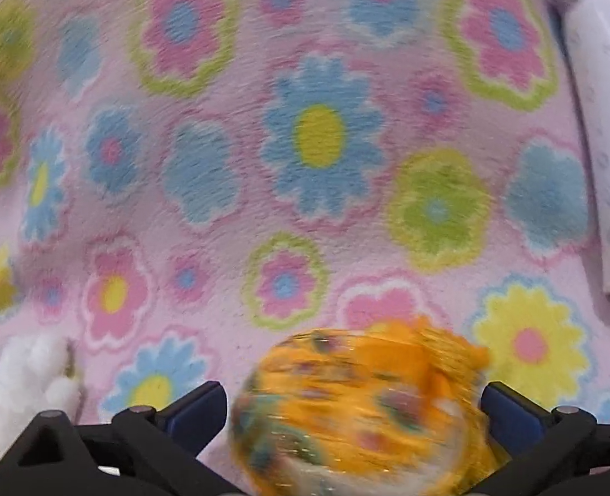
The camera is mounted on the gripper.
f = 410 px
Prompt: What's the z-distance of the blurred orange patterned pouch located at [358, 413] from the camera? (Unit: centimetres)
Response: 9.8 cm

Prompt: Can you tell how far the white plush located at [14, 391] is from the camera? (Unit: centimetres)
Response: 16.3 cm

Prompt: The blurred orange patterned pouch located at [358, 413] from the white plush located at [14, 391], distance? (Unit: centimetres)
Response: 17.8 cm

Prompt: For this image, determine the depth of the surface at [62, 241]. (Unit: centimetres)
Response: 23.8 cm

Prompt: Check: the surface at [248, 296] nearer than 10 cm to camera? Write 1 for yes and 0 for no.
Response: 0

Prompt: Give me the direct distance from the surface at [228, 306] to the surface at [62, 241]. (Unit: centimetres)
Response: 12.5 cm

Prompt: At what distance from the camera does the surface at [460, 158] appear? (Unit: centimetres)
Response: 18.1 cm

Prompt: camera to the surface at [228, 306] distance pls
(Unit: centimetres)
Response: 21.8 cm

